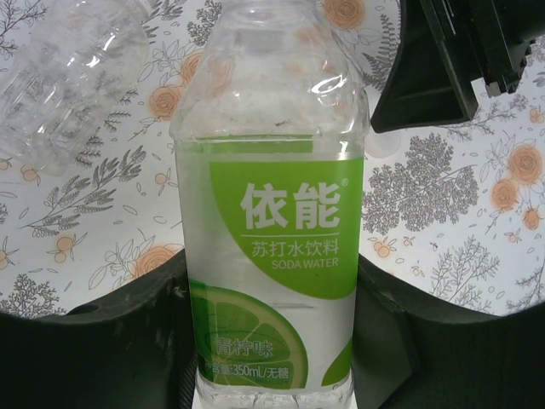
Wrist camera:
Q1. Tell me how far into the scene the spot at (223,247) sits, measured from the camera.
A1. 8.9cm

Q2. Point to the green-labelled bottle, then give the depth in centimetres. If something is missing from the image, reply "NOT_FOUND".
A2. (272,256), 8.9cm

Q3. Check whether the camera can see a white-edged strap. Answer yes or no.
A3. no

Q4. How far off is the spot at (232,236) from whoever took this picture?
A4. 8.8cm

